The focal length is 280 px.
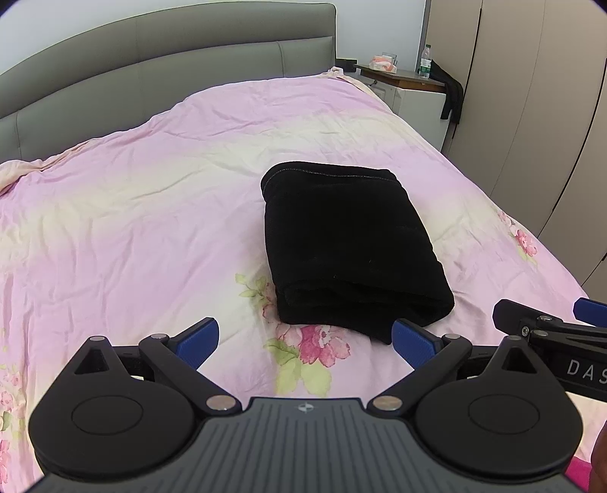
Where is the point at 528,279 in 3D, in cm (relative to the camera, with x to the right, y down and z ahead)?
(44.0, 5.0, 43.4)

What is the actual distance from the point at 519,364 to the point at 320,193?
1.210 feet

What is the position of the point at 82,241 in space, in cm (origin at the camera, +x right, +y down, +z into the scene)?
(-43.9, -2.4, 43.1)

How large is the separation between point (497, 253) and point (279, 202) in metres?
0.441

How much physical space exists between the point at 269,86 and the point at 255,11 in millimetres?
516

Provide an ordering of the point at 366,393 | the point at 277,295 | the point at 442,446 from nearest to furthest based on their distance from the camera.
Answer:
the point at 442,446
the point at 366,393
the point at 277,295

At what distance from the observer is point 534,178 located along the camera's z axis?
125.6 cm

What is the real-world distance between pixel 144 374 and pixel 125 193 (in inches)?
23.83

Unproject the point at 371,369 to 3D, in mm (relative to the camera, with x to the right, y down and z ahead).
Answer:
(78, 139, 314)

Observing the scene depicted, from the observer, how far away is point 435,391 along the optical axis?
0.201 feet

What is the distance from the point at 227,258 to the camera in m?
0.423

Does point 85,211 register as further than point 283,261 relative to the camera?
Yes

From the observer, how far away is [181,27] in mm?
810

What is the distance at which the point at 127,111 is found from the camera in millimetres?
855

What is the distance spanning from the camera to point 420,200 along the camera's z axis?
0.591 m

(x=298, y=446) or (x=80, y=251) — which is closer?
(x=298, y=446)

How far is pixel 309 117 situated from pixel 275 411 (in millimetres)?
884

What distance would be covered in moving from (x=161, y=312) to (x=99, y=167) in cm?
55.4

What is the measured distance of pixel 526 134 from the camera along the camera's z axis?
120.3cm

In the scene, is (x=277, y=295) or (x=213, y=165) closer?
(x=277, y=295)

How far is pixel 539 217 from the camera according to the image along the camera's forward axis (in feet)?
4.286

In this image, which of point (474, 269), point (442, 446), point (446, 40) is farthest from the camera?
point (446, 40)

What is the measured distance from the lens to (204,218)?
49.4cm
